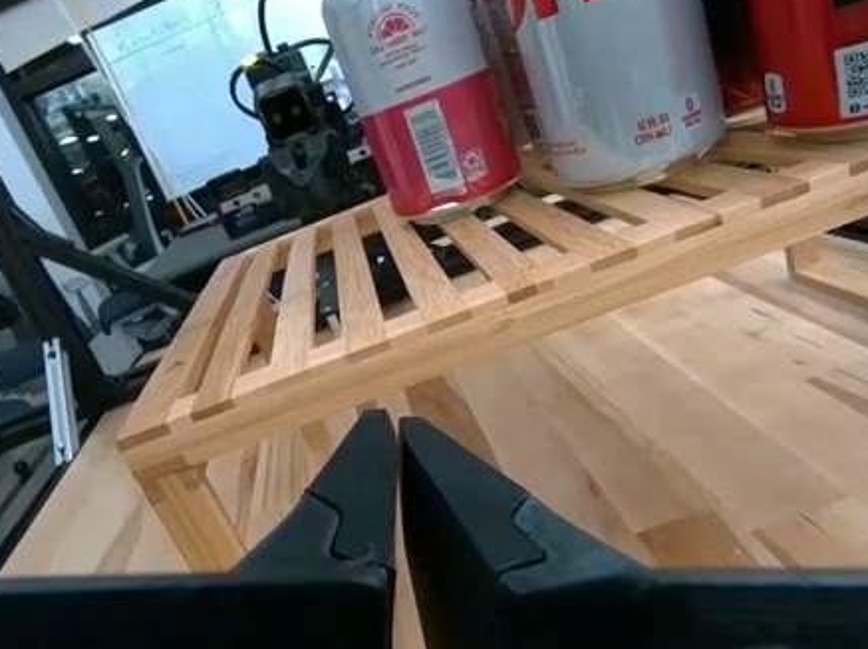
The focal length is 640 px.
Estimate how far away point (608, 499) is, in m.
0.346
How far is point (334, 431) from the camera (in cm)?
52.5
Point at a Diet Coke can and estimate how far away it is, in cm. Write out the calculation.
Position in the image: (396, 10)
Edge pixels: (358, 105), (486, 59)
Size in pixels = sqrt((486 - 358)**2 + (105 - 59)**2) = 136 px
True size ~ 5.9 cm
Distance from the camera = focal length * true size / size in pixels = 640 * 5.9 / 136 = 27.8 cm
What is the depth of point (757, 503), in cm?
30.7
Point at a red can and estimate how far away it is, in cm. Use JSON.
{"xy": [859, 28], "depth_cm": 18.3}
